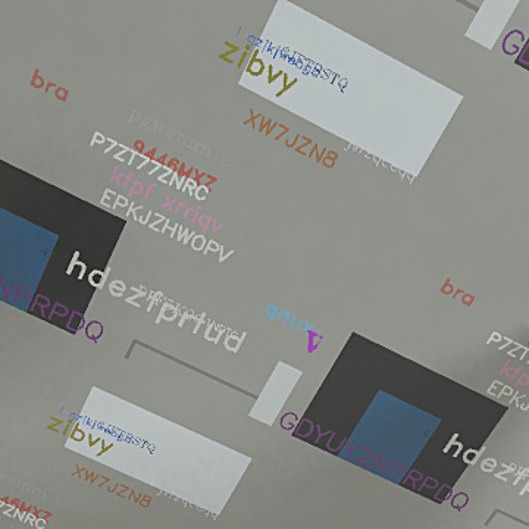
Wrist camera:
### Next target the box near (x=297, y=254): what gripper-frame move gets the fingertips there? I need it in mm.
Right by 2 mm; up by 12 mm; forward by 21 mm

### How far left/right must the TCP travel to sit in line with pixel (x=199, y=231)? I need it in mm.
Left by 17 mm

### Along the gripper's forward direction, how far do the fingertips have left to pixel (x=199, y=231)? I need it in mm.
Roughly 22 mm

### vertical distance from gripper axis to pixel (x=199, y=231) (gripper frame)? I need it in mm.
Up by 17 mm

